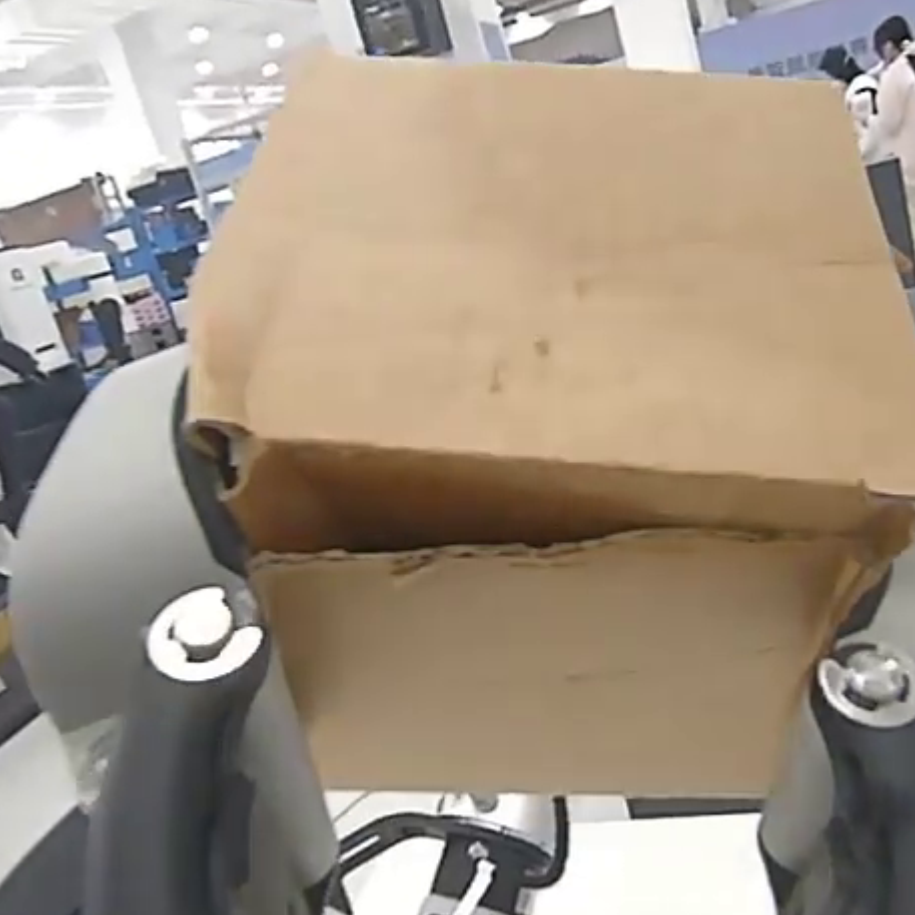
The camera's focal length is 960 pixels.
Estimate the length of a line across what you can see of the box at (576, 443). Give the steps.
Real span ≈ 10.4 cm
Edge pixels: (567, 794), (587, 69)
Span in pixels = √((587 − 567)² + (794 − 69)²) = 725 px
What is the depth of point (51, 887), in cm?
8.3
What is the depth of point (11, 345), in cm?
449.0
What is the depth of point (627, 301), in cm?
11.1
